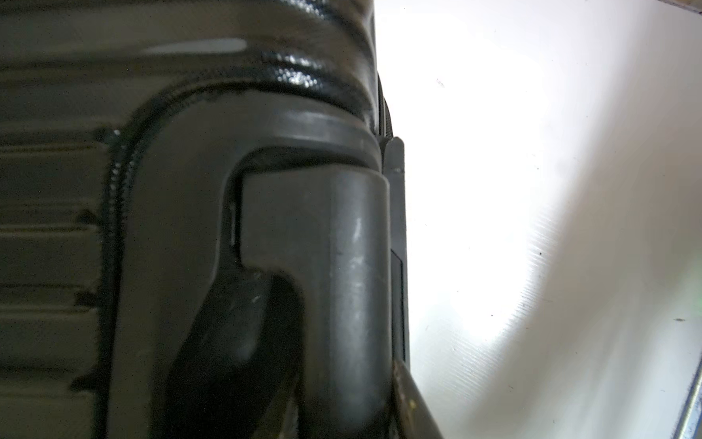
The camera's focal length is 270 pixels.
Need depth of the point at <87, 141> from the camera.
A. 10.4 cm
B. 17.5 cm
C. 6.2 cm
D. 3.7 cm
C
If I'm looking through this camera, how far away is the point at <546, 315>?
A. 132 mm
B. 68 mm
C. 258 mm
C
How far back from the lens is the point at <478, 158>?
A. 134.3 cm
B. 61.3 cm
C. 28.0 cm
C
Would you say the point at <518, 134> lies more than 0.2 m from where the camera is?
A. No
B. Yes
B
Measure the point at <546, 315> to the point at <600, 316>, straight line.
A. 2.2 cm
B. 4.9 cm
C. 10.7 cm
B
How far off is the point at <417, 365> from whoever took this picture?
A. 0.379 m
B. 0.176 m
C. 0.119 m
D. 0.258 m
D
